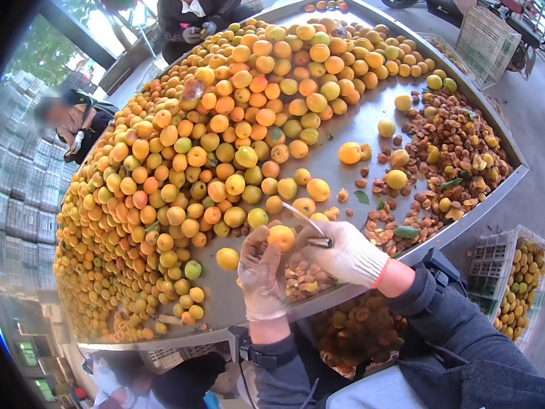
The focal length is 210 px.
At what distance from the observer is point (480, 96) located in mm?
308

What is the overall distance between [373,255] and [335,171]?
255 mm

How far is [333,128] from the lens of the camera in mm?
487

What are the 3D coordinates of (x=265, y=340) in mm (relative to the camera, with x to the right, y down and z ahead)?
(-17, 205, 272)

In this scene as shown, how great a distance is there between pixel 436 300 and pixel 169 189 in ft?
1.799

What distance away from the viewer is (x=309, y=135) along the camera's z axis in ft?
1.471

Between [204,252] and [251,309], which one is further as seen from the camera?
[204,252]

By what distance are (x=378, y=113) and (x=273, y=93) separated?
0.266 m

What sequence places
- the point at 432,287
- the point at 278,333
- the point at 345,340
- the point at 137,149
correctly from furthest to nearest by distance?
1. the point at 345,340
2. the point at 137,149
3. the point at 278,333
4. the point at 432,287

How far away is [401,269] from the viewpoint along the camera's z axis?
0.751 ft

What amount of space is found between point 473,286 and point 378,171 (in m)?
0.717

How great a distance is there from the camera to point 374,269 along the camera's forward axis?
9.06 inches

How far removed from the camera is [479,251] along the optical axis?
555 mm

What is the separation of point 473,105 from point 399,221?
0.458m

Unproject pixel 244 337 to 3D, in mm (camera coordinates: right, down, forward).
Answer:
(-52, 215, 292)

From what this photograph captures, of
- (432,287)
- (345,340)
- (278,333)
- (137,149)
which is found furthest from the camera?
(345,340)

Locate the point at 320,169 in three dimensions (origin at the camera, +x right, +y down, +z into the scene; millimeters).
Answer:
(108, -82, 471)

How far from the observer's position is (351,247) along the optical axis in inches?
9.70

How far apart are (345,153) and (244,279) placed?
31.4cm

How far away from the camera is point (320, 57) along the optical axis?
1.292ft

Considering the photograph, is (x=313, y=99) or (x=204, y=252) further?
(x=204, y=252)

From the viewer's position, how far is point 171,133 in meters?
0.409

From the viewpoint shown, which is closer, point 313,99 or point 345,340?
point 313,99
